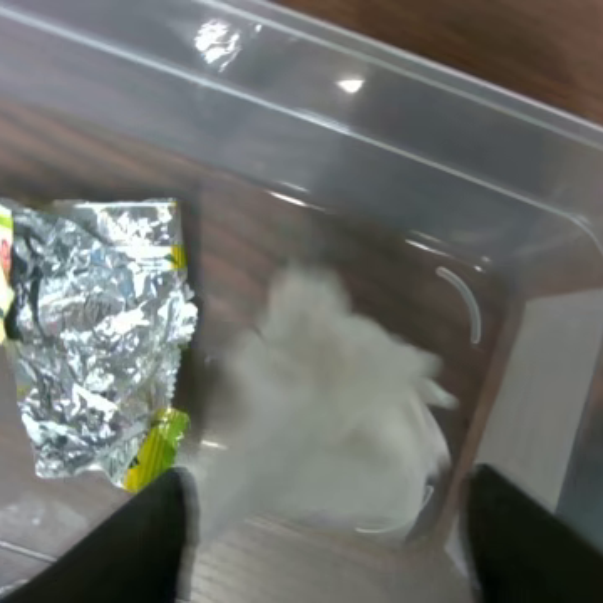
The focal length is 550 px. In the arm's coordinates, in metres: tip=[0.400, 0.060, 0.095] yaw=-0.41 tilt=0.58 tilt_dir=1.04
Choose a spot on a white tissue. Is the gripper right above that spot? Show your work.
White tissue: at (330, 461)
Going straight down, the gripper lands at: (301, 429)
Offset right in the image ≈ 0.011 m
Offset up in the image ≈ -0.010 m
Image right, in the arm's axes = (cos(yaw), sin(yaw)) = (cos(-0.41), sin(-0.41)) = (0.917, -0.399)
Image up, in the arm's axes = (-sin(yaw), cos(yaw)) = (0.399, 0.917)
Move = offset right × image right + offset up × image up = 0.011 × (0.917, -0.399) + (-0.010) × (0.399, 0.917) = (0.006, -0.014) m
Goal = tip + move = (0.400, 0.060) + (0.006, -0.014) = (0.406, 0.046) m
Distance to move = √(0.006² + (-0.014)²) = 0.015 m
Lined up (within 0.02 m)? 0.015 < 0.02, so yes
